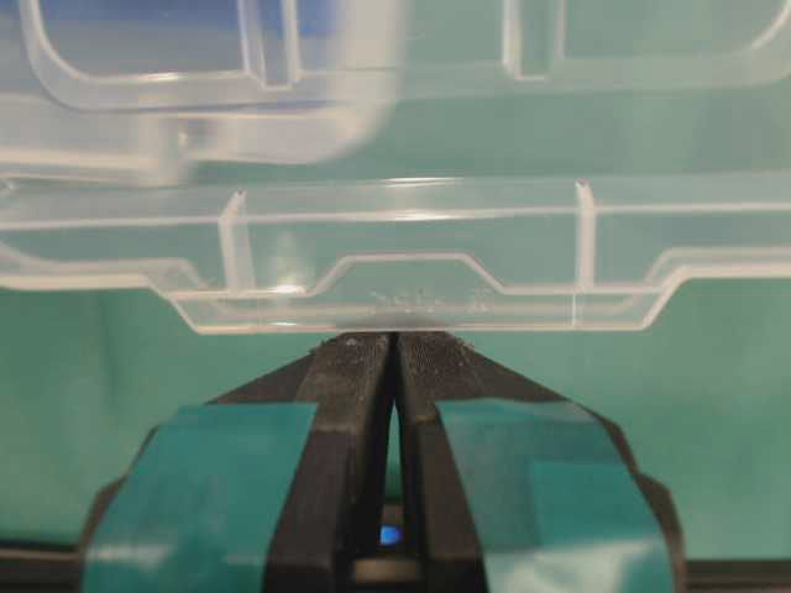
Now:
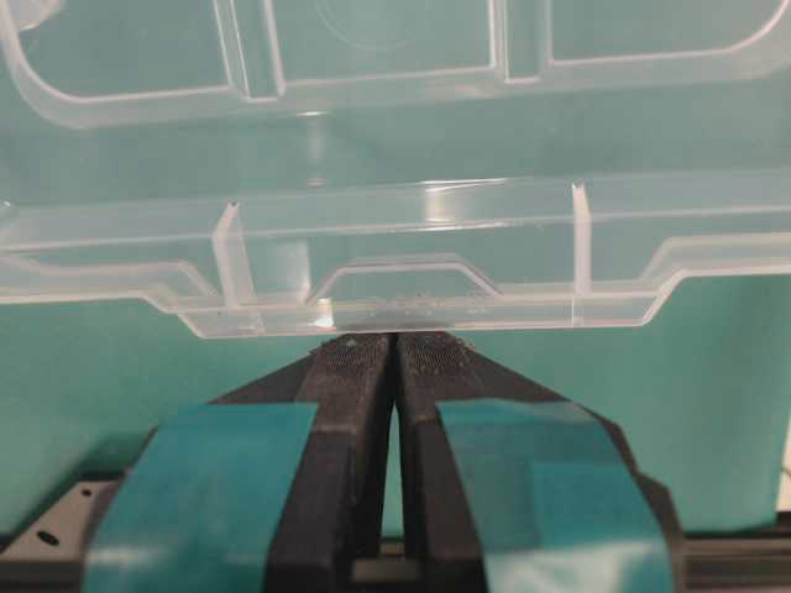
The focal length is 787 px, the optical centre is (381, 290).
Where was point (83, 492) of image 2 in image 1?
hidden
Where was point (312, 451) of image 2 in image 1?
on the gripper
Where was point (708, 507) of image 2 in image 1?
out of view
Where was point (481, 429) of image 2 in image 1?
on the gripper
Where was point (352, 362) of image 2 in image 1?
on the gripper
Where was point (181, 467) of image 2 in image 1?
on the gripper
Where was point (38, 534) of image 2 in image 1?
hidden
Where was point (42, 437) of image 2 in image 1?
hidden
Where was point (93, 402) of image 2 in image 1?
hidden
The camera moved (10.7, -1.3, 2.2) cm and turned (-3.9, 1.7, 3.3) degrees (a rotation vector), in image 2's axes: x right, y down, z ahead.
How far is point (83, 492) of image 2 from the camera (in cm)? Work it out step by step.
In image 1: hidden, so can't triangulate
Estimated depth ~ 42.3 cm
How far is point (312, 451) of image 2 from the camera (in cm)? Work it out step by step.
In image 1: it moves with the camera, so can't triangulate
Estimated depth ~ 8.1 cm
